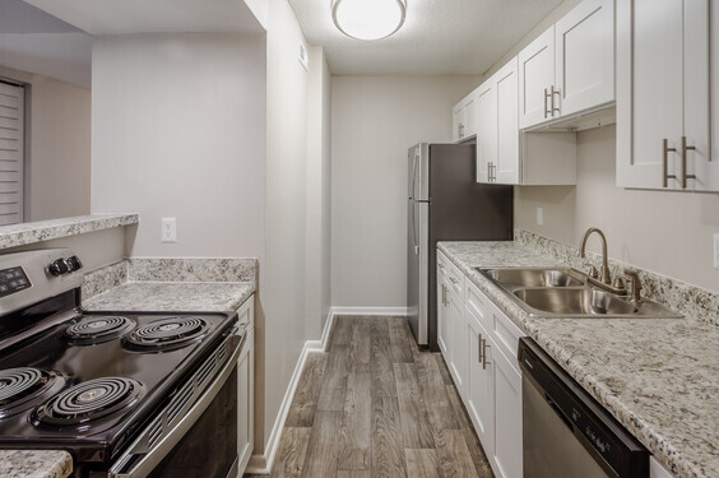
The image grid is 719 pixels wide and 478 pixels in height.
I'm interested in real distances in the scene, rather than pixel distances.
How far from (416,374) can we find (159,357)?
237cm

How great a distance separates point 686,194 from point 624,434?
1.17 metres

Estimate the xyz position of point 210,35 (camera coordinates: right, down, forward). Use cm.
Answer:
(-70, -96, 207)

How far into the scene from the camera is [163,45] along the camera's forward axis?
6.81 ft

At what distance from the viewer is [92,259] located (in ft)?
6.26

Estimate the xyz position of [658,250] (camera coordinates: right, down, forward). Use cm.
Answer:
(125, 5, 190)

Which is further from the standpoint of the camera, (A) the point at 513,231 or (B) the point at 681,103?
(A) the point at 513,231

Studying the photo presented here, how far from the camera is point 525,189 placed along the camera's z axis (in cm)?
346

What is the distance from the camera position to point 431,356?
372 centimetres

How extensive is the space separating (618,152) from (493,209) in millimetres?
2207

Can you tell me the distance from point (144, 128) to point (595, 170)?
91.4 inches

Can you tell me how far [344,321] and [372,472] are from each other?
2.42 meters

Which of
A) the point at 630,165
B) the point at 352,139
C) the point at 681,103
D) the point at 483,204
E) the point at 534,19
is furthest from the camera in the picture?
the point at 352,139

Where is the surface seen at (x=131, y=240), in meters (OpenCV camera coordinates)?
(-1.10, 0.01, 2.15)

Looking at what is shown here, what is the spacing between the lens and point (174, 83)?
2086 millimetres

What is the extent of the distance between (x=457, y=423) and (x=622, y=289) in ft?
4.06

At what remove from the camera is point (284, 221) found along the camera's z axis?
2642 millimetres

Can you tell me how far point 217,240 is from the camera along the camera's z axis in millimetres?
2134

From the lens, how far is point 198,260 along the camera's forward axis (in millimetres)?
2129

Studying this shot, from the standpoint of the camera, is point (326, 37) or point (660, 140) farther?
point (326, 37)

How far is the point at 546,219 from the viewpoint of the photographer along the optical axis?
308 centimetres

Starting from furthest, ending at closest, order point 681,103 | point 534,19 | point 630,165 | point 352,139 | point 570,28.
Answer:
point 352,139
point 534,19
point 570,28
point 630,165
point 681,103
